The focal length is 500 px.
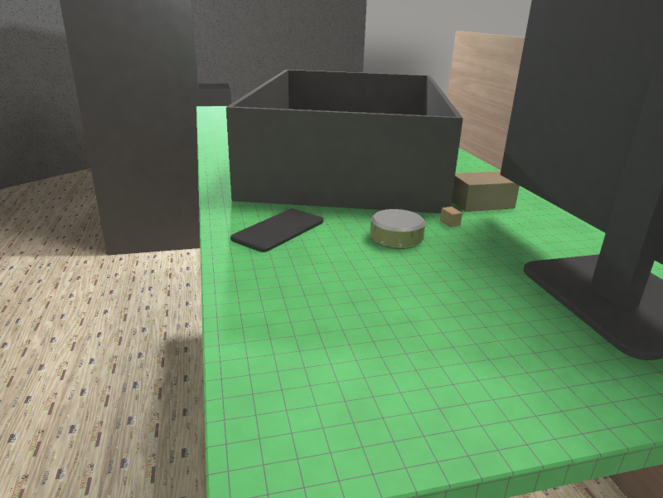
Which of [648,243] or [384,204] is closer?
[648,243]

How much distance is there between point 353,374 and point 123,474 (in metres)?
1.046

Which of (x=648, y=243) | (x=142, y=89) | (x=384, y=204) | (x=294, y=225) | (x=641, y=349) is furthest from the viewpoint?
(x=142, y=89)

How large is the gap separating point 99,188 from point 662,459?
225.6 centimetres

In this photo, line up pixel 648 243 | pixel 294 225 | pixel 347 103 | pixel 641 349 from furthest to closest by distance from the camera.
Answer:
1. pixel 347 103
2. pixel 294 225
3. pixel 648 243
4. pixel 641 349

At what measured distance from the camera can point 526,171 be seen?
80.1 cm

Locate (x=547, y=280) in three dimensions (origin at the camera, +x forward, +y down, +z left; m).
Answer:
(0.662, 0.041, -0.287)

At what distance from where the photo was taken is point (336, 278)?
670 mm

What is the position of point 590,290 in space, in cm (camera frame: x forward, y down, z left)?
(64.2, 5.3, -33.4)

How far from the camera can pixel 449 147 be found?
2.774 ft

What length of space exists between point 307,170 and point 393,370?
18.73 inches

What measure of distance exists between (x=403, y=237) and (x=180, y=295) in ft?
4.949

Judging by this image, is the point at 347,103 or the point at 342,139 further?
the point at 347,103

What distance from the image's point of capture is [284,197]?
91.1 cm

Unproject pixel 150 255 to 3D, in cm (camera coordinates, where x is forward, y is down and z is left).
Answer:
(236.6, 3.0, 86.1)

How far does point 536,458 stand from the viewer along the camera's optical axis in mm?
408

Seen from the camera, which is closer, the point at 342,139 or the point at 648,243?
the point at 648,243

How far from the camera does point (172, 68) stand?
2074 millimetres

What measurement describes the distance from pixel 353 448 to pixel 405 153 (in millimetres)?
564

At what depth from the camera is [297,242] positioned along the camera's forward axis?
30.26 inches

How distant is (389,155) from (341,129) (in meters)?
0.095

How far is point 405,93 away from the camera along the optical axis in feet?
4.524

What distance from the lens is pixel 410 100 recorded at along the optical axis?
4.545 feet
